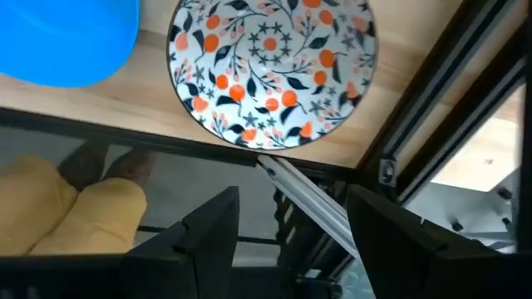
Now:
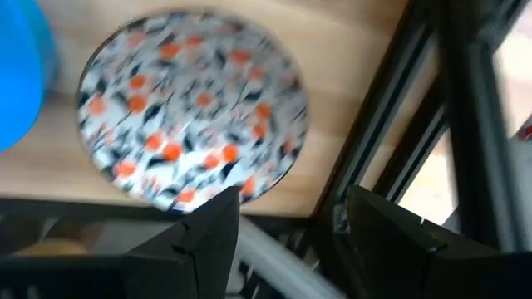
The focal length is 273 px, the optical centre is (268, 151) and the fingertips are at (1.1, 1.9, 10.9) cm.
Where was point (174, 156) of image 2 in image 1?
[239, 96]
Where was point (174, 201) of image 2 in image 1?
[240, 137]
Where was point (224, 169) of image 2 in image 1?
[285, 111]
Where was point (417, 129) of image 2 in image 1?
[482, 90]
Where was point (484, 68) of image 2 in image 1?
out of view
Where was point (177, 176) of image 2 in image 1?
[242, 114]
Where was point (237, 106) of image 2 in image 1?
[301, 52]
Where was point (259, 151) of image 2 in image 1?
[319, 97]
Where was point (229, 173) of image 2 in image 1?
[288, 115]
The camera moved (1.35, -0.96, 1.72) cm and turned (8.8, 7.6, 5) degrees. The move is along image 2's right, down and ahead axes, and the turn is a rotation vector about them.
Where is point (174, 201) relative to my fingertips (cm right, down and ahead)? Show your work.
In image 1: (240, 137)
Lens distortion: small
Without the rotation = (240, 137) rotated by (-8.8, -7.6, -5) degrees = (203, 183)
Parallax in x = 203 - 174 = 29 px
Pixels from centre = 203 - 268 = -65 px
Depth = (focal length · move right - pixels from centre · move ahead) / parallax = (273 · 1.35 - (-65) · 1.72) / 29 = (368.55 - (-111.8)) / 29 = 480.35 / 29 = 16.6 cm
Right of the camera = (x - centre x) · depth / focal length = (174 - 268) · 16.6 / 273 = -5.7 cm
Down from the camera = (y - centre y) · depth / focal length = (201 - 151) · 16.6 / 273 = 3.0 cm
Offset = (right, down, depth) - fingertips = (-5.7, 3.0, 16.6) - (1.1, 1.9, 10.9) = (-6.8, 1.1, 5.7) cm
If I closed now, would that point be between the fingertips? no
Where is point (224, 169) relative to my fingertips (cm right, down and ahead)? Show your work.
In image 1: (285, 111)
Lens distortion: small
Without the rotation = (285, 111) rotated by (-8.8, -7.6, -5) degrees = (247, 153)
Parallax in x = 247 - 224 = 23 px
Pixels from centre = 247 - 268 = -21 px
Depth = (focal length · move right - pixels from centre · move ahead) / parallax = (273 · 1.35 - (-21) · 1.72) / 23 = (368.55 - (-36.12)) / 23 = 404.67 / 23 = 17.6 cm
Right of the camera = (x - centre x) · depth / focal length = (224 - 268) · 17.6 / 273 = -2.8 cm
Down from the camera = (y - centre y) · depth / focal length = (169 - 151) · 17.6 / 273 = 1.2 cm
Offset = (right, down, depth) - fingertips = (-2.8, 1.2, 17.6) - (1.1, 1.9, 10.9) = (-3.9, -0.7, 6.7) cm
If I closed now, would that point be between the fingertips? no
